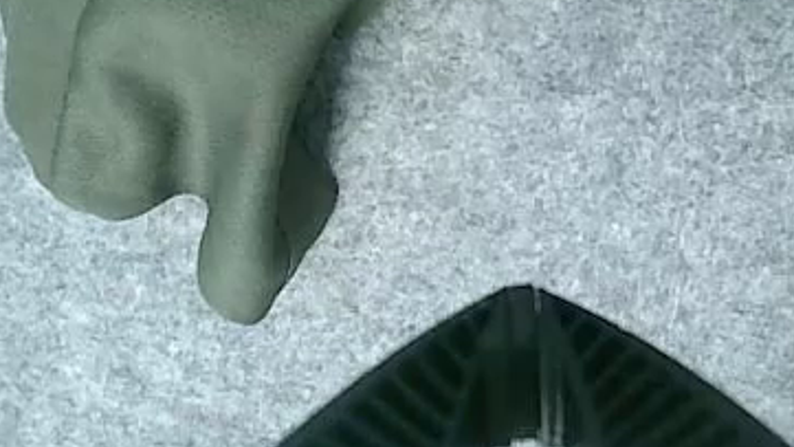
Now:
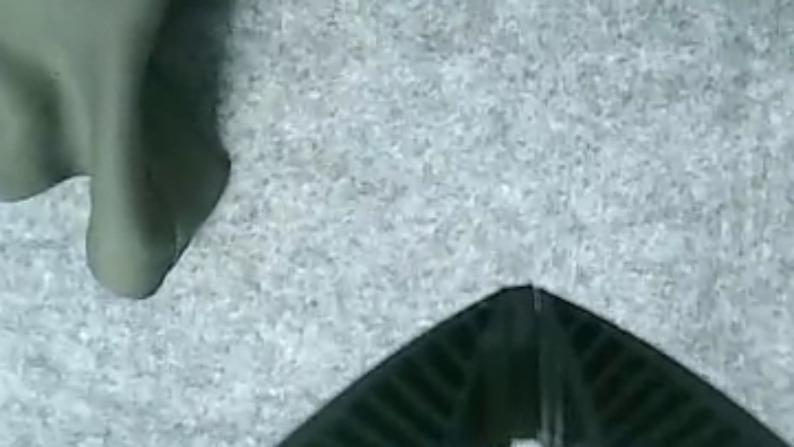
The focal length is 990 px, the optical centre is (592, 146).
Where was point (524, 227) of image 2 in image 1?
[630, 265]
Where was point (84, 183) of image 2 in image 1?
[186, 202]
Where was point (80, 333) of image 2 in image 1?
[169, 346]
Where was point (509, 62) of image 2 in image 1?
[630, 105]
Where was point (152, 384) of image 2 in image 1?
[240, 398]
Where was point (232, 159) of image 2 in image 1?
[340, 184]
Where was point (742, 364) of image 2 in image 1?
out of view
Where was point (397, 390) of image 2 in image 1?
on the gripper
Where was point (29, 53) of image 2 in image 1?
[163, 82]
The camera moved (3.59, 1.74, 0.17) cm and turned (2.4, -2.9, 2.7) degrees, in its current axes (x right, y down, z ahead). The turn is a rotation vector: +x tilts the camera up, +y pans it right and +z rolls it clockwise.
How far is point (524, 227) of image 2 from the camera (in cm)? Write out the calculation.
Same point in image 1: (630, 265)
Lens distortion: small
Without the rotation = (630, 265) rotated by (-2.4, 2.9, -2.7) degrees = (687, 305)
Disparity in x = 687 − 524 = 163 px
Pixels from centre = 687 − 592 = 95 px
Depth = (focal length × move right − pixels from centre × move ahead) ÷ disparity = (990 × 3.59 − 95 × 0.17) ÷ 163 = (3554.1 − 16.15) ÷ 163 = 3537.95 ÷ 163 = 21.7 cm
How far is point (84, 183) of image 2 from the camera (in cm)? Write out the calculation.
Same point in image 1: (186, 202)
Lens distortion: small
Without the rotation = (186, 202) rotated by (-2.4, 2.9, -2.7) degrees = (246, 260)
Disparity in x = 246 − 84 = 162 px
Pixels from centre = 246 − 592 = -346 px
Depth = (focal length × move right − pixels from centre × move ahead) ÷ disparity = (990 × 3.59 − (-346) × 0.17) ÷ 162 = (3554.1 − (-58.82)) ÷ 162 = 3612.92 ÷ 162 = 22.3 cm
